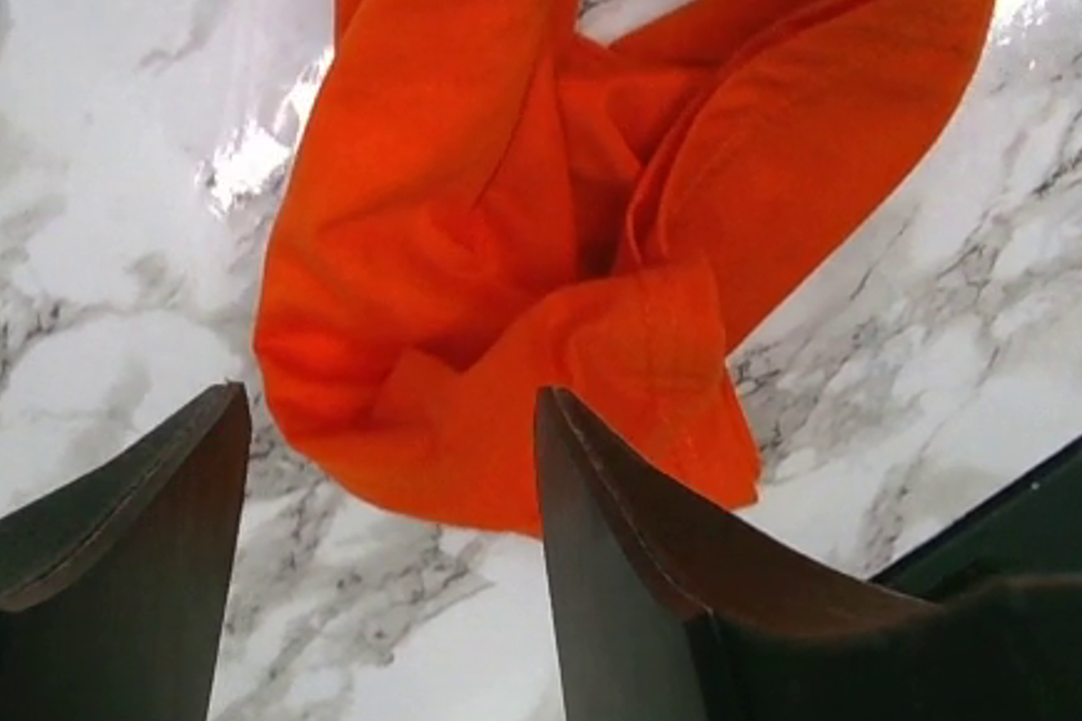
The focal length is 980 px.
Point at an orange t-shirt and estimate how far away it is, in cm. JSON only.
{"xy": [532, 205], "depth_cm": 24.8}
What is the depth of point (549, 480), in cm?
13.1
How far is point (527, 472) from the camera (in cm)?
22.9
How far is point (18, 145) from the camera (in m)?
0.289
